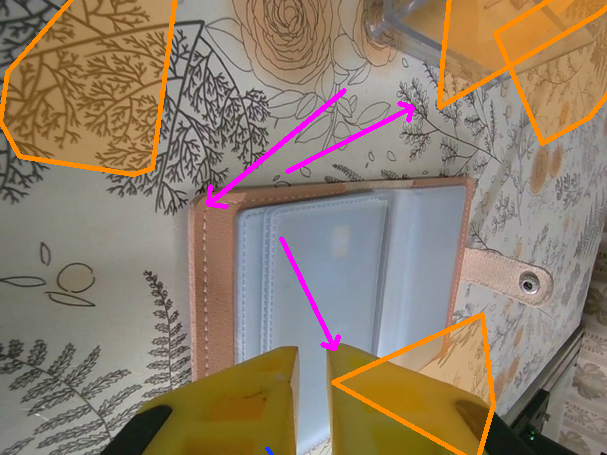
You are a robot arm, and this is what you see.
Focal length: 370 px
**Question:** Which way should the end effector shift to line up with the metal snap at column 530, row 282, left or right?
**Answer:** The answer is right.

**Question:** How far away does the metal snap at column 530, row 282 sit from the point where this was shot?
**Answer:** Around 191 millimetres.

